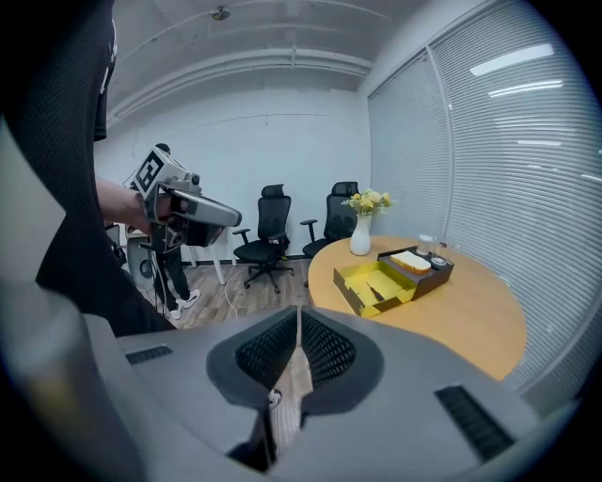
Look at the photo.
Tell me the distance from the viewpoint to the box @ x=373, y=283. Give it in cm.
46.8

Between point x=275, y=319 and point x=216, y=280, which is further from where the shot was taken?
point x=216, y=280

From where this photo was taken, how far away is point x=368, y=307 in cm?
32.5

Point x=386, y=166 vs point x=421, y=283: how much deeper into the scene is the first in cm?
102.2

